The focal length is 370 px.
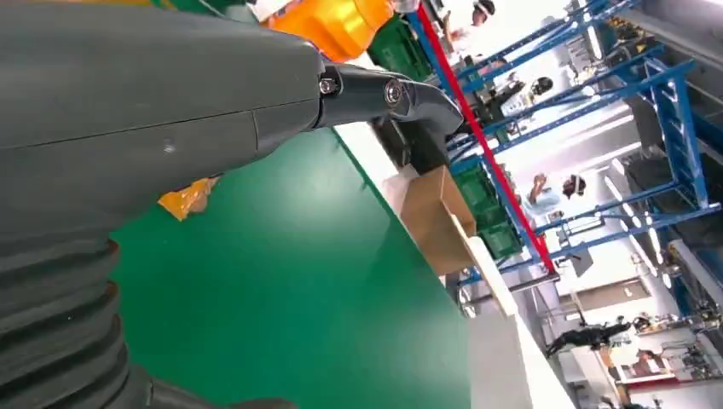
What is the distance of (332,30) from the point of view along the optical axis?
402 millimetres
